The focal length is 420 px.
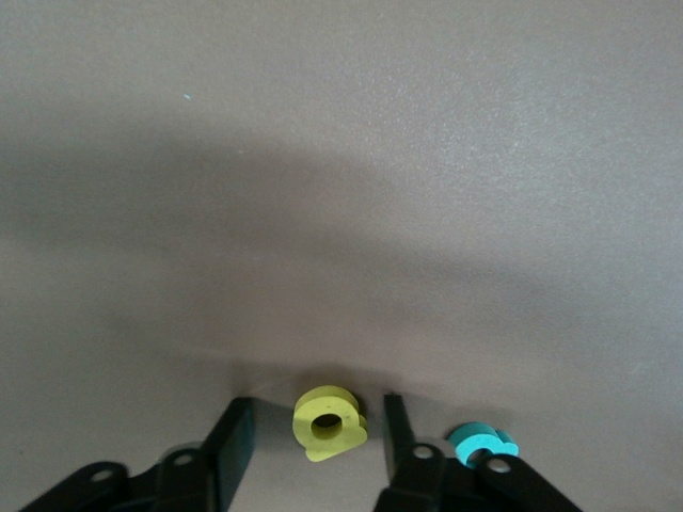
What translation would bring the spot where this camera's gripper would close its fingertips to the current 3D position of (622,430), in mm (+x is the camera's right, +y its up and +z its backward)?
(124, -7, -3)

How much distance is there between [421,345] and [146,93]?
0.123 metres

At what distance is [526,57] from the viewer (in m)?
0.129

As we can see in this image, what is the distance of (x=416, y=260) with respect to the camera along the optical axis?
0.143 meters

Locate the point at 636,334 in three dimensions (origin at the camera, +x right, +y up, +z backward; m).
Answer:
(0.112, -0.028, -0.157)

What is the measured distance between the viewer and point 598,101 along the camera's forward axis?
13.4 cm

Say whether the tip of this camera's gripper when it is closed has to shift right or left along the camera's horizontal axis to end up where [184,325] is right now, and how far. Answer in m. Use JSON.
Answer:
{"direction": "left", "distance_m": 0.045}

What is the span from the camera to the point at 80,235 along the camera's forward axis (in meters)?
0.133

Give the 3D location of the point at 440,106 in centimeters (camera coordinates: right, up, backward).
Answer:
(3.0, 4.9, -13.1)

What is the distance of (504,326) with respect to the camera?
15.2 centimetres

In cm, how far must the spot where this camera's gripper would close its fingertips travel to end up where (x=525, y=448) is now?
8.5

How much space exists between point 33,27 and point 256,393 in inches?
5.23

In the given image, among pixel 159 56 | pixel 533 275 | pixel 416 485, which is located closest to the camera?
pixel 416 485

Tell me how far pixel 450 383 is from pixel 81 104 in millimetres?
155

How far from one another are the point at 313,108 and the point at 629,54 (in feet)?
0.336

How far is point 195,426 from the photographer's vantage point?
153mm

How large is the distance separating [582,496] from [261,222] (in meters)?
0.175

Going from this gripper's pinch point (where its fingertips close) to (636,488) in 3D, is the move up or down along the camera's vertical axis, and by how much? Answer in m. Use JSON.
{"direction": "down", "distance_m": 0.035}

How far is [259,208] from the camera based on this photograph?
0.135 m

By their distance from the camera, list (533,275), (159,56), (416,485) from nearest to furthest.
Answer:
(416,485), (159,56), (533,275)

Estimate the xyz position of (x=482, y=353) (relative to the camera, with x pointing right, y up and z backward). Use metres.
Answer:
(0.052, -0.035, -0.154)

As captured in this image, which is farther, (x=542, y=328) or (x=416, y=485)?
(x=542, y=328)

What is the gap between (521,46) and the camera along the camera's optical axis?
0.421 ft

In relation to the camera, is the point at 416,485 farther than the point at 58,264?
No

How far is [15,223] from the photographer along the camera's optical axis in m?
0.130

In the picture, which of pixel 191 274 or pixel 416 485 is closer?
pixel 416 485

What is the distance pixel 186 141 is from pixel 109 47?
33mm
